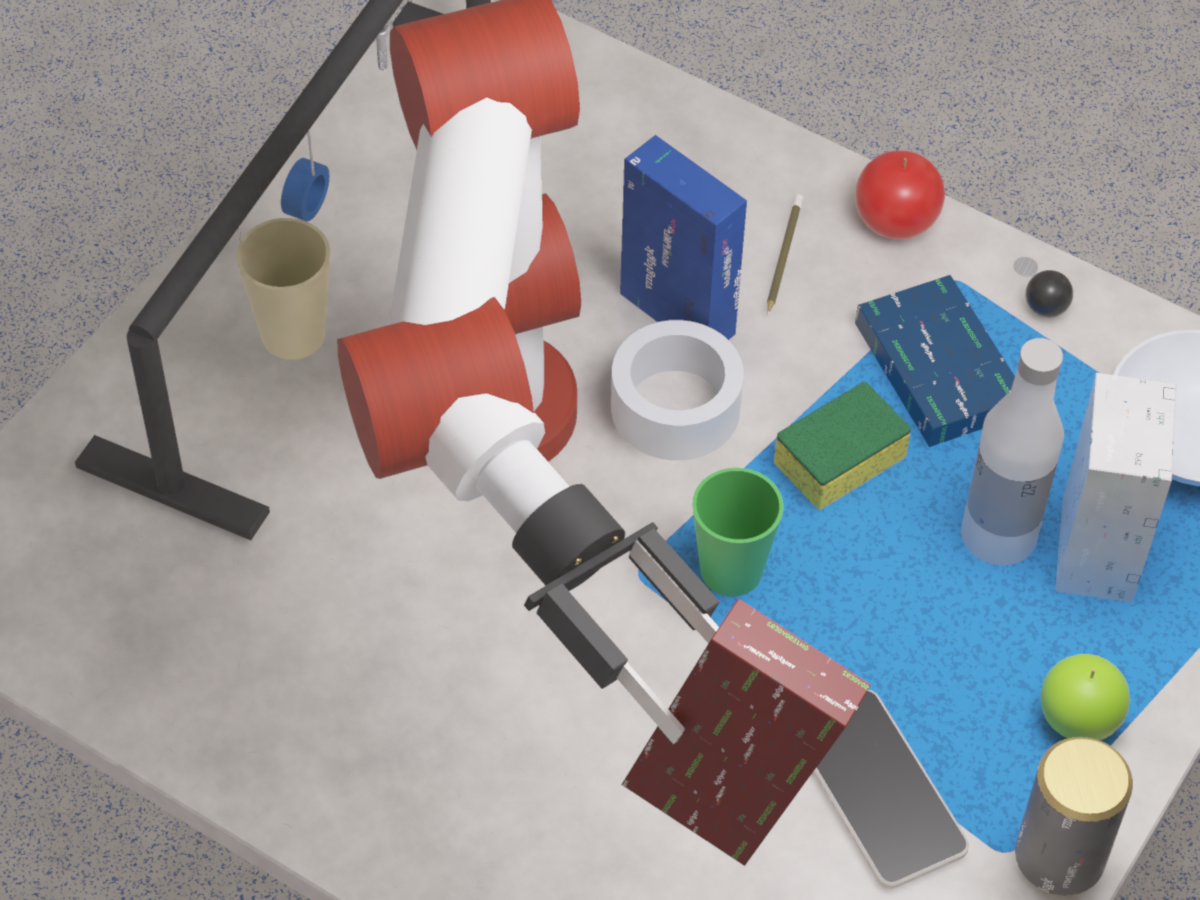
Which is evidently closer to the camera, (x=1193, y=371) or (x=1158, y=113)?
(x=1193, y=371)

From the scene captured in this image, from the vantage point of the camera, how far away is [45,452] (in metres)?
2.177

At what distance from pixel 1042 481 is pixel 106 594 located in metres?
0.721

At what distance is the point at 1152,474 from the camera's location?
1974 mm

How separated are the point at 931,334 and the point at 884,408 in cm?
9.8

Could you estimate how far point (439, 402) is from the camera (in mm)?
1775

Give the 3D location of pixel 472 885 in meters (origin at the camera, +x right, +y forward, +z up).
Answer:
(-0.092, 1.960, -0.314)

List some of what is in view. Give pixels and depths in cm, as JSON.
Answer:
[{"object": "sponge", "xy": [842, 445], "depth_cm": 214.2}, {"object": "ball", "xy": [1049, 293], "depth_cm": 224.0}]

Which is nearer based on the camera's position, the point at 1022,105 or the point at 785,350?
the point at 785,350

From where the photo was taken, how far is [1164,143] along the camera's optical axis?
3296 millimetres

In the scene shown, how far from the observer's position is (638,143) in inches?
93.61

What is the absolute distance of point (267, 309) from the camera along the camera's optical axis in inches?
82.70

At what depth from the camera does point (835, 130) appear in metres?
3.301

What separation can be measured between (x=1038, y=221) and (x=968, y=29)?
0.319m

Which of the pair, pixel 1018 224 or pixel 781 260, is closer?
pixel 781 260

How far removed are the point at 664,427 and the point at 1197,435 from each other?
0.435 metres

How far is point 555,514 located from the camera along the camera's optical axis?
69.09 inches

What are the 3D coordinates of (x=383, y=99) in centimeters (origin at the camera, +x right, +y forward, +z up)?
(-19.1, 240.4, 31.0)
